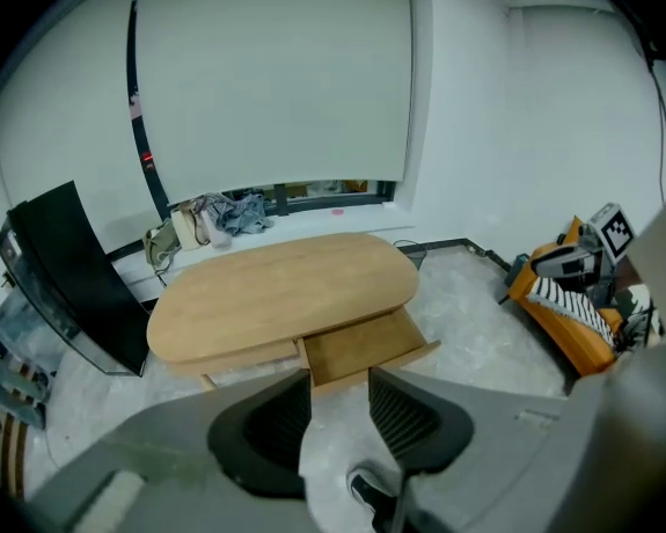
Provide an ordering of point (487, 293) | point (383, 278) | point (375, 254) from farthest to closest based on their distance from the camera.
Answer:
point (487, 293), point (375, 254), point (383, 278)

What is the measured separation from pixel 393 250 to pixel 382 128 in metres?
0.890

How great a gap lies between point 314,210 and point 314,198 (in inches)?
5.85

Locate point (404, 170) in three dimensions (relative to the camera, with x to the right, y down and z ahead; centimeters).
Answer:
(53.6, -72.8, 118.7)

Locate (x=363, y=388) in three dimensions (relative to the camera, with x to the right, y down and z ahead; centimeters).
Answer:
(13.3, 53.6, 65.6)

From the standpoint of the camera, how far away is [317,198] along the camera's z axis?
139.0cm

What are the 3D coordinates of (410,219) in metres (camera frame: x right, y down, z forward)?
(0.608, -0.376, 1.295)

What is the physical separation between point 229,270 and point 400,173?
1261 mm

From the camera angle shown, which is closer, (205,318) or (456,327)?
(205,318)

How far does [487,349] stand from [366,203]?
1364 millimetres

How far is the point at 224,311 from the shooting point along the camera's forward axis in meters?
0.463

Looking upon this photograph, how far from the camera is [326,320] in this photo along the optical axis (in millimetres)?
443

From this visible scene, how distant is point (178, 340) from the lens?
14.66 inches

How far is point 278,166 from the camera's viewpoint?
38.93 inches

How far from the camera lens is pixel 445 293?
3.660ft

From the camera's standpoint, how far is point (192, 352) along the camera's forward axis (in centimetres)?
35.0

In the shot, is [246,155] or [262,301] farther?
[246,155]

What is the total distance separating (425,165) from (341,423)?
155.3 cm

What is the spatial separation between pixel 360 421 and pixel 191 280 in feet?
2.882

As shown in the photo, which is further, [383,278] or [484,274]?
[484,274]

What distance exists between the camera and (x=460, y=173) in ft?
3.741

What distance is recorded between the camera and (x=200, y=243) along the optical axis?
2.922 feet

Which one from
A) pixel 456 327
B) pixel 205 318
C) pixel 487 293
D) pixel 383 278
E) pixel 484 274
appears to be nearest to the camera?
pixel 205 318
